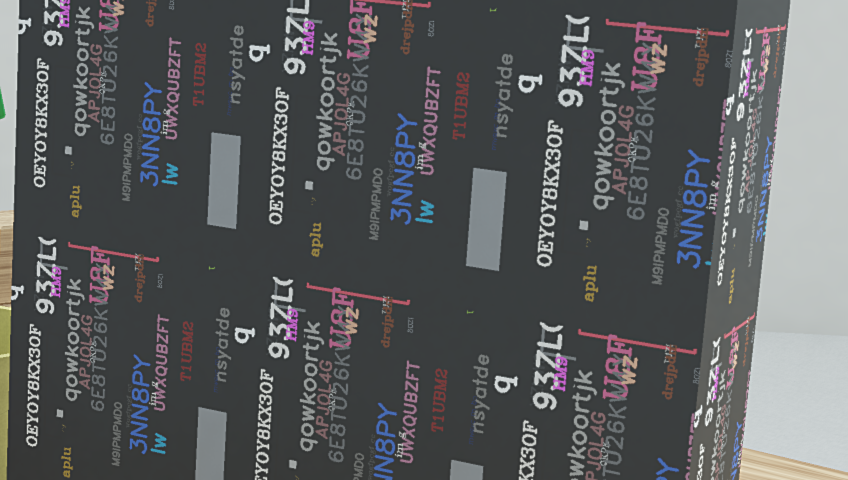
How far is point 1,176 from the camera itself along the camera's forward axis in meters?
3.632

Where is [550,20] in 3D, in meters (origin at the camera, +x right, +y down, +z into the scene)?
(0.032, -0.056, 0.453)

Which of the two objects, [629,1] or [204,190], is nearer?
[629,1]

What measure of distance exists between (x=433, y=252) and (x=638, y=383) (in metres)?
0.066

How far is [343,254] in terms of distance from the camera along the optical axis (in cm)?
48.8

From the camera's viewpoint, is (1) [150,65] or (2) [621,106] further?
(1) [150,65]

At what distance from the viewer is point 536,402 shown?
18.49 inches

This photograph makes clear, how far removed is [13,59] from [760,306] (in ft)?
5.394

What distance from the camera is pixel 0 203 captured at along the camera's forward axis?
3.643 metres

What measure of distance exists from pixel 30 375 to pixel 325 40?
0.146m

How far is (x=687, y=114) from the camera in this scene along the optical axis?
441mm

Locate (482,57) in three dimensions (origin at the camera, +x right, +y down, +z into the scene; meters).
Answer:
(0.015, -0.048, 0.462)

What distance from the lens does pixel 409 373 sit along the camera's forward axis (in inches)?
19.07

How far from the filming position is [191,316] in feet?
1.679

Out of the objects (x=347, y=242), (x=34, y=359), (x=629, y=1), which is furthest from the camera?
(x=34, y=359)

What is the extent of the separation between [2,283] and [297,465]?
530 mm

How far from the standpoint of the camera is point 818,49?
12.072 ft

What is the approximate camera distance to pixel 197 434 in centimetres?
51.7

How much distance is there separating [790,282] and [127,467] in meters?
3.358

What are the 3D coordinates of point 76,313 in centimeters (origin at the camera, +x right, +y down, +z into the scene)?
(-10.4, 2.2, 52.9)

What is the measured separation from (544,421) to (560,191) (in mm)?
62

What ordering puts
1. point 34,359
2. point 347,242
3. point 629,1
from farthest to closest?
point 34,359, point 347,242, point 629,1
